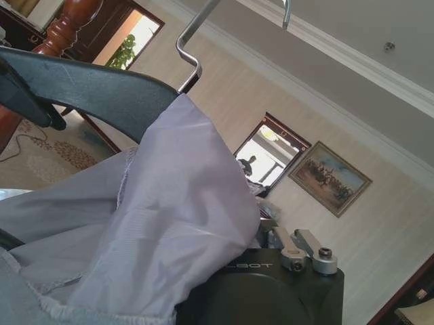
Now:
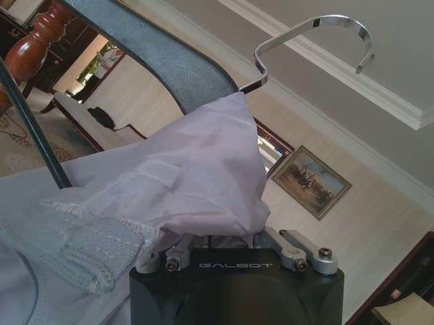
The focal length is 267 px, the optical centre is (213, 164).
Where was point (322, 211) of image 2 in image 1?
[341, 208]
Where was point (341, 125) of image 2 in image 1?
[360, 119]
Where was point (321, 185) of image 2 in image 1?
[339, 181]
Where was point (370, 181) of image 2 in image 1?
[392, 177]
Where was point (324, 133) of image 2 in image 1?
[342, 127]
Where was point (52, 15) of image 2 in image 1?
[64, 22]
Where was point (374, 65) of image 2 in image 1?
[395, 55]
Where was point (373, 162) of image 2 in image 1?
[395, 156]
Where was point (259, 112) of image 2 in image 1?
[274, 109]
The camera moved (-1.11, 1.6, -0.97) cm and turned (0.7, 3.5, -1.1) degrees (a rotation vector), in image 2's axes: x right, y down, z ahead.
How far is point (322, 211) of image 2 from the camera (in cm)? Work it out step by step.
Match in image 1: (341, 208)
Lens distortion: small
Without the rotation = (341, 208) rotated by (-0.7, -3.5, 1.1) degrees = (321, 212)
Shift in x = 321 - 322 = -1 px, too small to triangulate
Depth by eye ≈ 339.0 cm
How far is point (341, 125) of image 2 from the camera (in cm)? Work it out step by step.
Match in image 1: (360, 119)
Lens distortion: small
Without the rotation = (360, 119) rotated by (-0.7, -3.5, 1.1) degrees = (340, 126)
Shift in x = 340 - 341 = -1 px, too small to triangulate
Depth by eye ≈ 344.8 cm
